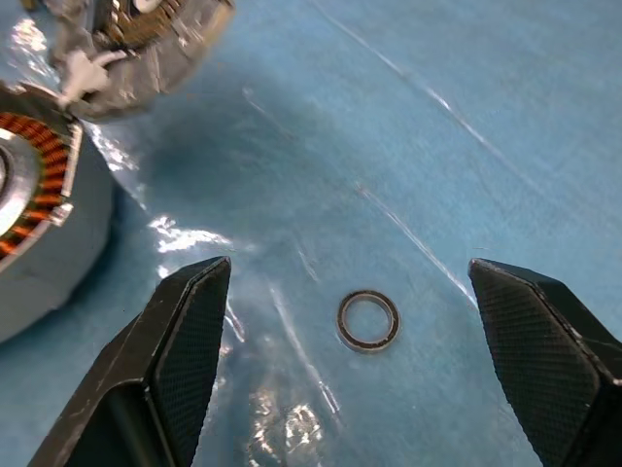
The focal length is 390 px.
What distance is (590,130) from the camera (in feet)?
0.538

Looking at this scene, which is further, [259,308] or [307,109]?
[307,109]

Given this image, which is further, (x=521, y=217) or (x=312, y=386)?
(x=521, y=217)

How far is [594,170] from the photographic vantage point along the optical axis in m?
0.152

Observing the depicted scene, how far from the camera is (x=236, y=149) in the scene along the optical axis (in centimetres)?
15.5

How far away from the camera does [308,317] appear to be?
12.0 cm

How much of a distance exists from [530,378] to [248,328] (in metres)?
0.075

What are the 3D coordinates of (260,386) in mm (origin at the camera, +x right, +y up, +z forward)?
(-13, -43, 109)

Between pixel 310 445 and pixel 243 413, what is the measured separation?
0.020 meters

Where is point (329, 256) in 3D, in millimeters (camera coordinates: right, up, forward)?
(8, -8, 131)

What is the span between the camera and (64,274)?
0.367 ft

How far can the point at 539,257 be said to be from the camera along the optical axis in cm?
13.2

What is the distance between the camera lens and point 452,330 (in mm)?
118

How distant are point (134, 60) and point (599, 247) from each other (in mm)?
170

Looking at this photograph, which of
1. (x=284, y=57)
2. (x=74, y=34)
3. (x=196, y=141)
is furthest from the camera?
(x=284, y=57)

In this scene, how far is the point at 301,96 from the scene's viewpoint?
17.3 centimetres

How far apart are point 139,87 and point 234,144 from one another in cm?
4.4

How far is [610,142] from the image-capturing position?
0.160m

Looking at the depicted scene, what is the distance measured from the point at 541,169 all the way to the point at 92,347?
17.3cm

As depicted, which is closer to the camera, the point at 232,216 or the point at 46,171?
the point at 46,171

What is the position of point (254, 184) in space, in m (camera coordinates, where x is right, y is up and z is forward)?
(-0.020, 0.019, 0.146)

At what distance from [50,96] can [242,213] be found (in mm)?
73

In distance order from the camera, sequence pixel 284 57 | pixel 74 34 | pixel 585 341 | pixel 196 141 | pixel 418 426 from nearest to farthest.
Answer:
pixel 585 341 → pixel 418 426 → pixel 74 34 → pixel 196 141 → pixel 284 57
